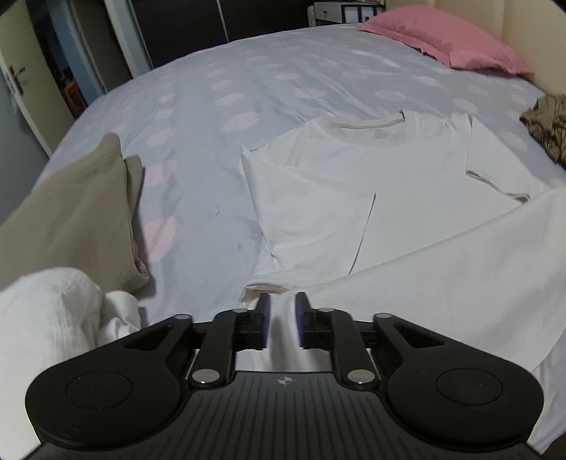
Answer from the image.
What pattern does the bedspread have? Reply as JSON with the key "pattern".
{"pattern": "dots"}
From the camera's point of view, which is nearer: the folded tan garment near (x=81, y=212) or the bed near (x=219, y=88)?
the folded tan garment
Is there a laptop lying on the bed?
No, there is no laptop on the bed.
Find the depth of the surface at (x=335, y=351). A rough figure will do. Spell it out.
seven centimetres
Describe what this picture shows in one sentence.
A black two-part gripper is in front of a bed where a white garment is spread out, with other folded fabric items and a pillow nearby.
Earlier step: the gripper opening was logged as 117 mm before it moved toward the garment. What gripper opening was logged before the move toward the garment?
The logged gripper opening was 117 mm.
